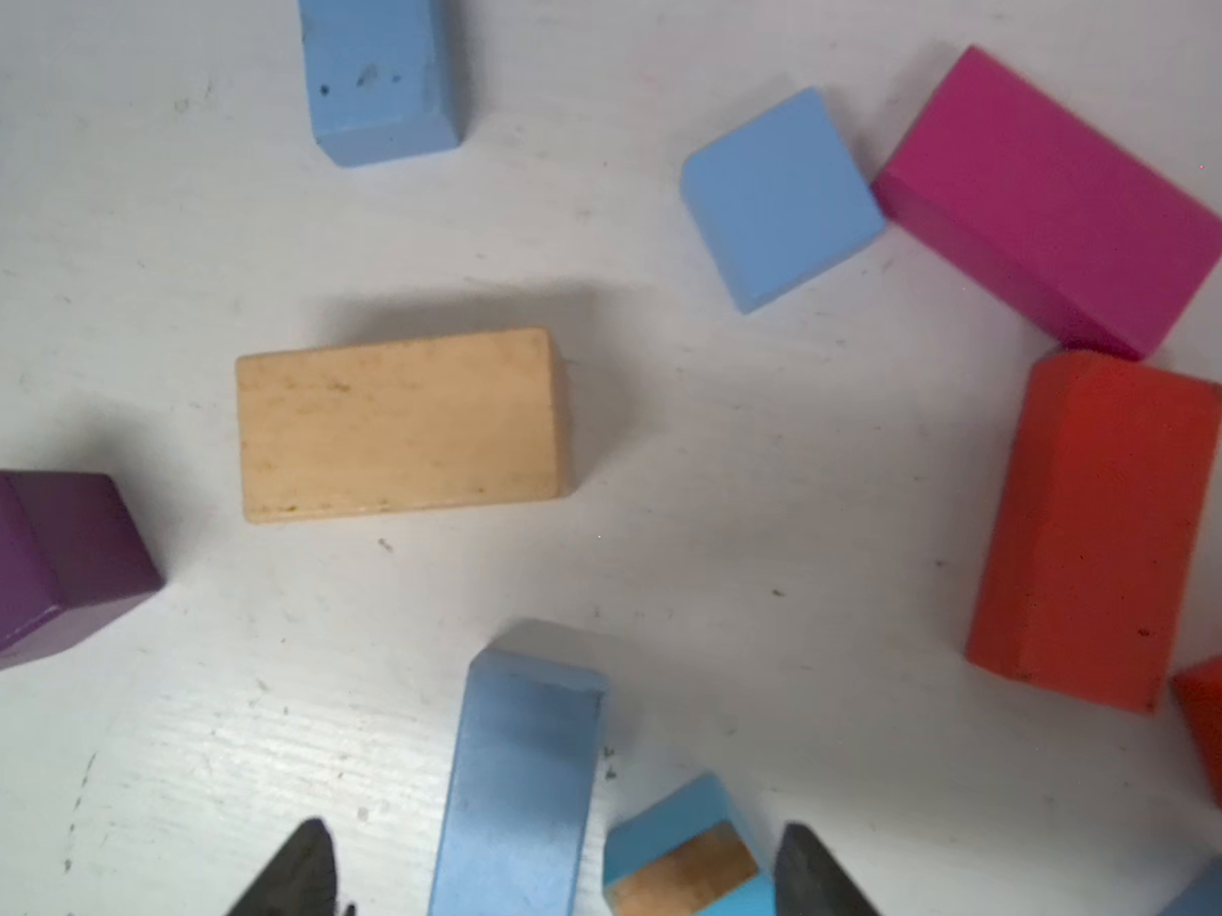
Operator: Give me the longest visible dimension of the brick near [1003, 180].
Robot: 2.4 inches
